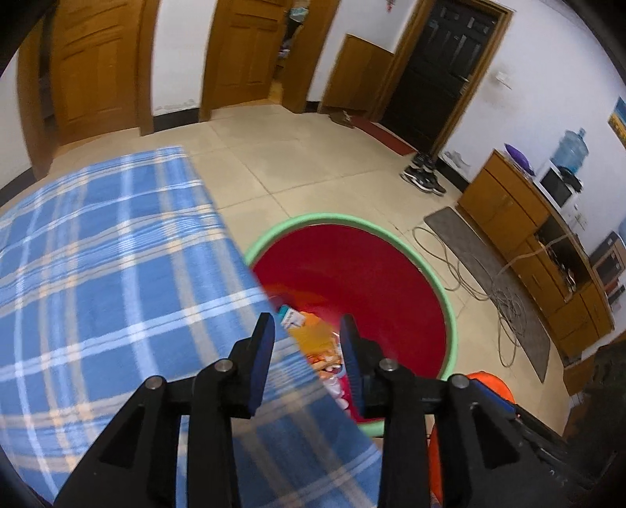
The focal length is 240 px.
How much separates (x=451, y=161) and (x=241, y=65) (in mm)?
2103

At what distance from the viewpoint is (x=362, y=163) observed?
1580 millimetres

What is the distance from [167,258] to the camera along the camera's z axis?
17.8cm

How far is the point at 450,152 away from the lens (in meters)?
1.858

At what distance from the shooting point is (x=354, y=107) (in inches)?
86.46

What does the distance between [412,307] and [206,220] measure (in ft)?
0.872

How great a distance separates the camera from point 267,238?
24.9 cm

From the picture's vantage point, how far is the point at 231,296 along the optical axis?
17.6 cm

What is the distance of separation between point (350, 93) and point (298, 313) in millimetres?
2414

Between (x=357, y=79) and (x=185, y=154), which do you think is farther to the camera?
(x=357, y=79)

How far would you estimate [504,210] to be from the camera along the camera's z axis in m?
1.217

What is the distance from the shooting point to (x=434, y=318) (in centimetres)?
25.1

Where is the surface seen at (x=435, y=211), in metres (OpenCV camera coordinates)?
(0.849, -0.321, 1.455)

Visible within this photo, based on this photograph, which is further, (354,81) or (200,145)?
(354,81)

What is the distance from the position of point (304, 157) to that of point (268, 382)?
1.459 metres

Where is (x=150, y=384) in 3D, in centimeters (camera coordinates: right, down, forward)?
(-5.6, 4.4, 6.2)

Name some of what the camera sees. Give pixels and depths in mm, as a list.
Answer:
- blue plaid tablecloth [117, 274]: 155 mm

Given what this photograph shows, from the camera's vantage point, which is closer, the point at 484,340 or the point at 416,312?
the point at 416,312
